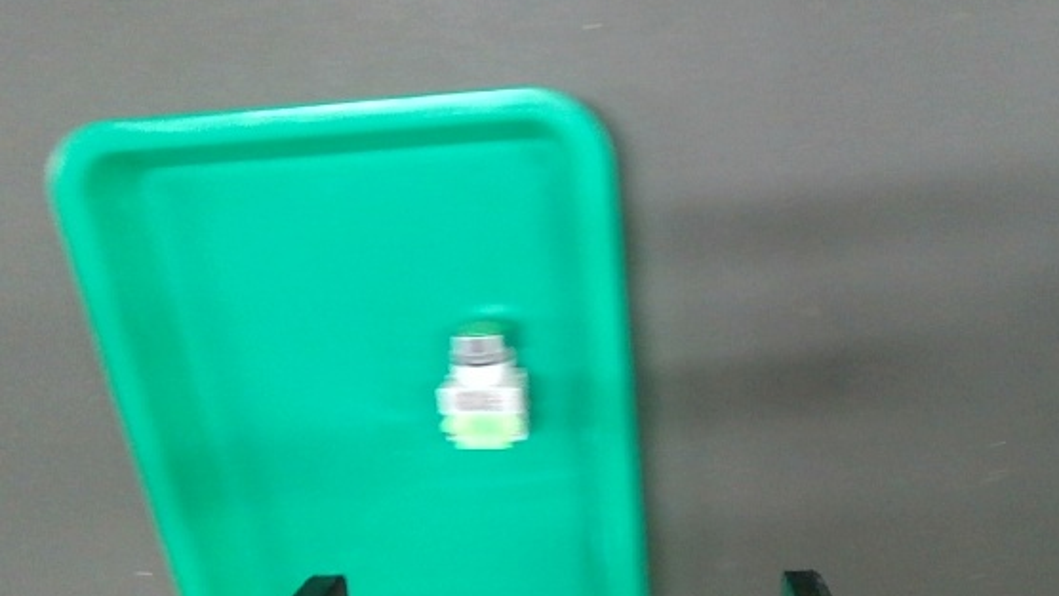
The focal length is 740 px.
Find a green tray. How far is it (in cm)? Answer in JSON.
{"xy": [280, 263], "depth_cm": 38.1}
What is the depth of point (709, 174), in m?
0.360
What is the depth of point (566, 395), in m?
0.400
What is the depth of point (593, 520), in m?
0.425
